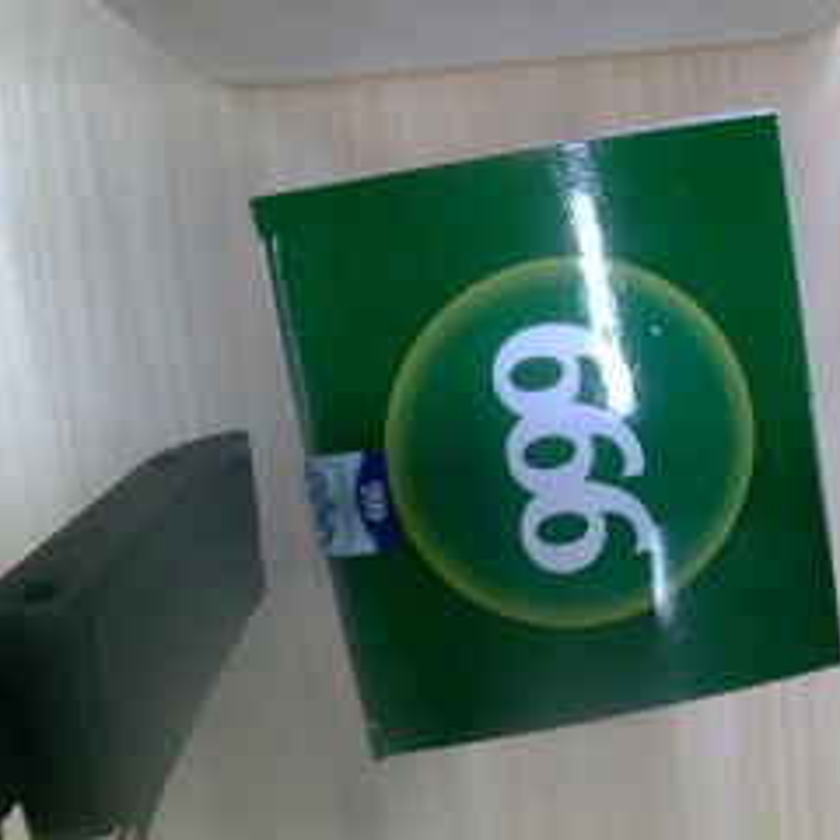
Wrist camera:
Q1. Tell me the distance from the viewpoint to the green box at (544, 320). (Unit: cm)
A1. 10.9 cm.

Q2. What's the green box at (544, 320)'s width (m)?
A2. Around 0.074 m, I'd say.

